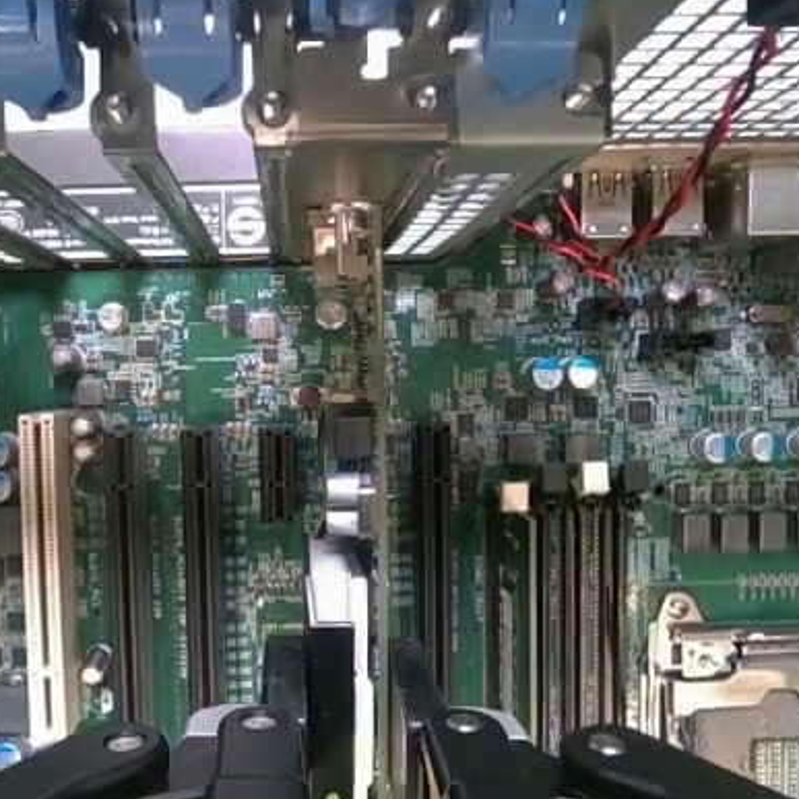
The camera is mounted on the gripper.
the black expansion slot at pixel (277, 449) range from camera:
21.2 cm
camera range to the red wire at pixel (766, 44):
9.8 cm
